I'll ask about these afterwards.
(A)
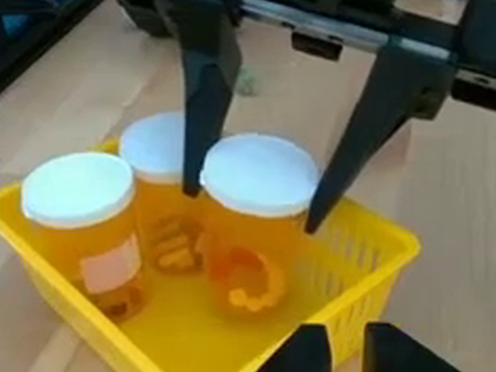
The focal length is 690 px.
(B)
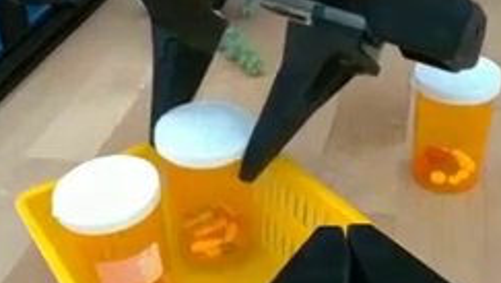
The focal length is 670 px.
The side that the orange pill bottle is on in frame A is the left.
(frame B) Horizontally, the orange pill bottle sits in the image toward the right.
